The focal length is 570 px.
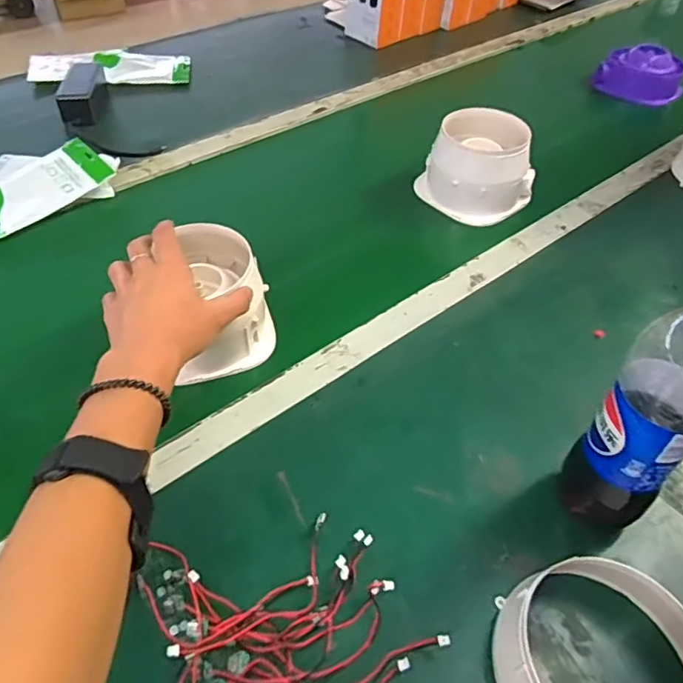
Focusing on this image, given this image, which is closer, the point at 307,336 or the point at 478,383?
the point at 478,383

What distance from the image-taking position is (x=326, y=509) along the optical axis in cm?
47.3

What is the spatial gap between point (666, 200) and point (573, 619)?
0.641 m

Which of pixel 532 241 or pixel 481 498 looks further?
pixel 532 241

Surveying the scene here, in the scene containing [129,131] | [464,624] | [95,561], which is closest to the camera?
[95,561]

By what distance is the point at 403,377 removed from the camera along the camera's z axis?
1.854 ft

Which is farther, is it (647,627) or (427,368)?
(427,368)

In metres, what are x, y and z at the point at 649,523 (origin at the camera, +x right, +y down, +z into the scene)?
(0.241, 0.140, 0.486)

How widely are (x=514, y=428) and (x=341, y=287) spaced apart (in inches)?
16.46

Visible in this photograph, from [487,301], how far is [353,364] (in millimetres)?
180

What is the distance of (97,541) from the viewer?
0.971ft

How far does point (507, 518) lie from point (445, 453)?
69 millimetres

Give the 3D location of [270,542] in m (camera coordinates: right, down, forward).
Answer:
(-0.056, 0.154, 0.462)

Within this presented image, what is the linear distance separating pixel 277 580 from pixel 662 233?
66.0 cm

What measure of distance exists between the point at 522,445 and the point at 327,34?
998mm

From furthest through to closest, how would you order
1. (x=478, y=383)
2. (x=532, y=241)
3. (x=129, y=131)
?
(x=129, y=131), (x=532, y=241), (x=478, y=383)

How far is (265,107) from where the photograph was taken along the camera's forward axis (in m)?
1.076

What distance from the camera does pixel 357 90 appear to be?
1003 millimetres

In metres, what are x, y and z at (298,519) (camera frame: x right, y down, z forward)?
(-0.035, 0.139, 0.471)

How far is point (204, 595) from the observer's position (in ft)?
1.373

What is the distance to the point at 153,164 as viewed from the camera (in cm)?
79.2

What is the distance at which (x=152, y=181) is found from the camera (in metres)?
0.786

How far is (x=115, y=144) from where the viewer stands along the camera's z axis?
96.7 cm
